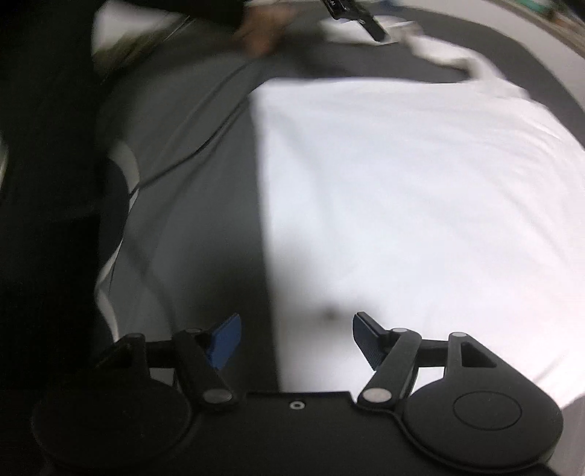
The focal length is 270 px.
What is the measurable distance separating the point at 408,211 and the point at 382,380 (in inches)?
7.78

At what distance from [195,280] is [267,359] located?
0.295 ft

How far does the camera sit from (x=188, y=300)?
21.6cm

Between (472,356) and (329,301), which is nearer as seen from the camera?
(472,356)

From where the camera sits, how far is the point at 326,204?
0.24m

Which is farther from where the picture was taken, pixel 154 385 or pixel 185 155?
pixel 185 155

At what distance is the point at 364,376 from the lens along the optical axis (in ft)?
0.63

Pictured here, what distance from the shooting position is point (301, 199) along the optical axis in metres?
0.24

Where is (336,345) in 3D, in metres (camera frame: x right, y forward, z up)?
(0.031, 0.201, -0.070)

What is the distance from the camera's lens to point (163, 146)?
261mm

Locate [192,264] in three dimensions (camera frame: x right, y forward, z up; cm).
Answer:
(-9.2, 22.6, -0.9)

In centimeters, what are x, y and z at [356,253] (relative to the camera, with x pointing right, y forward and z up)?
(4.9, 22.1, 0.1)

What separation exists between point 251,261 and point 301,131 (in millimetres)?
150

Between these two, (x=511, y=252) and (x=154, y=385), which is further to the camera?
(x=511, y=252)

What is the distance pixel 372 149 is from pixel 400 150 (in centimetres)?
3.0

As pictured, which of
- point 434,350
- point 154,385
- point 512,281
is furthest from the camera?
point 512,281

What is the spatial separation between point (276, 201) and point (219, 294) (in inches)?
3.81

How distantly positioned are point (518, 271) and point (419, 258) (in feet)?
0.37

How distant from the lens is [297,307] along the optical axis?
0.21 metres

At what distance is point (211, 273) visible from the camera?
0.731ft

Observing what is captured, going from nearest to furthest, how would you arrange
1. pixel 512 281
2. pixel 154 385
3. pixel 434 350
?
1. pixel 154 385
2. pixel 434 350
3. pixel 512 281

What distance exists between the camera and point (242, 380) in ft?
0.64

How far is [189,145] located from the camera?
259 mm
